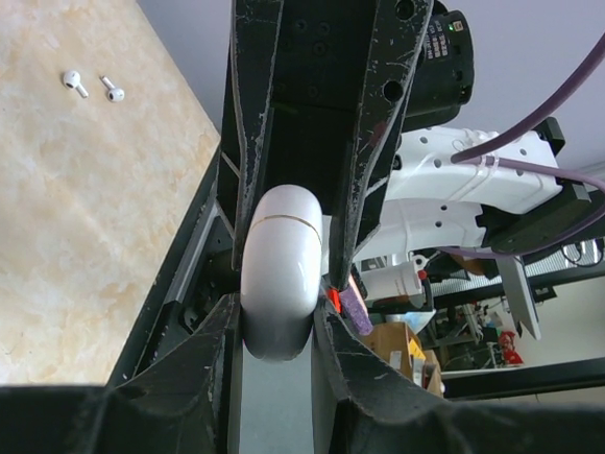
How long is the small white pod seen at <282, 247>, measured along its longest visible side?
About 51 mm.
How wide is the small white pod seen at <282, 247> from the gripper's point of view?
About 22 mm.
